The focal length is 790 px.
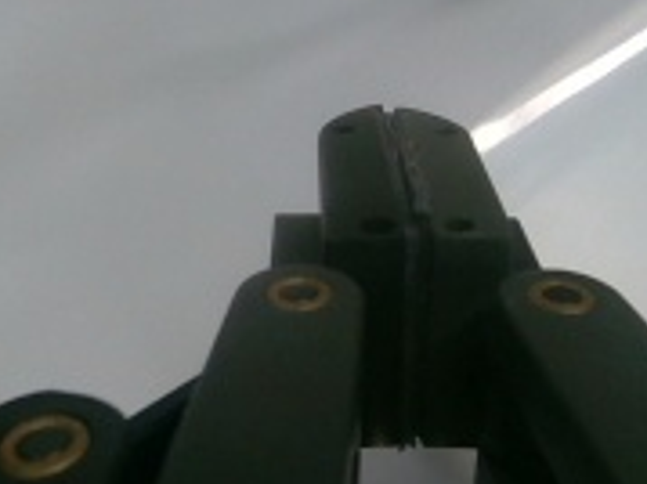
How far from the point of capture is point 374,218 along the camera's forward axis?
89 millimetres

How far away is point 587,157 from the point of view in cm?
19.0

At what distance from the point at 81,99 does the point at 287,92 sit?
46 millimetres

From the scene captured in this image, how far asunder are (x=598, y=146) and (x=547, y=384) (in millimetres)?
139

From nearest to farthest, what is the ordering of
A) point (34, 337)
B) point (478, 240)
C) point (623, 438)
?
1. point (623, 438)
2. point (478, 240)
3. point (34, 337)

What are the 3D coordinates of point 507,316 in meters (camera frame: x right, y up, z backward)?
(0.018, -0.007, -0.076)

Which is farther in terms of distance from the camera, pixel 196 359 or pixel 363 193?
pixel 196 359

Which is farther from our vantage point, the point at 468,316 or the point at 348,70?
the point at 348,70

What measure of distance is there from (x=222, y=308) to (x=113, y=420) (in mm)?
104

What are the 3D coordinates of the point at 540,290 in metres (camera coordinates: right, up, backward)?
(0.022, -0.005, -0.079)

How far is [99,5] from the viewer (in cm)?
17.9

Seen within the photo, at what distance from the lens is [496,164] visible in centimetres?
18.6

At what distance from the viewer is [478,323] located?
8.4 centimetres

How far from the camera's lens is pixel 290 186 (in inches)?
6.95

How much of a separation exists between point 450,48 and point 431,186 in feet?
0.346

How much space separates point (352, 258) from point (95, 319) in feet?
0.306

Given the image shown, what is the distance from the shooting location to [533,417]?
0.069 metres

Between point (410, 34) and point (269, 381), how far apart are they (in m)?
0.140

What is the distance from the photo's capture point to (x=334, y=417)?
0.207 ft

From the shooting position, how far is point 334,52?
185 mm

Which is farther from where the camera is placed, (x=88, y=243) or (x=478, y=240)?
(x=88, y=243)

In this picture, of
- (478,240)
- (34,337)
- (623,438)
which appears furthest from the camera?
(34,337)

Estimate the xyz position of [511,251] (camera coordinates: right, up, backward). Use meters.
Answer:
(0.020, -0.001, -0.085)
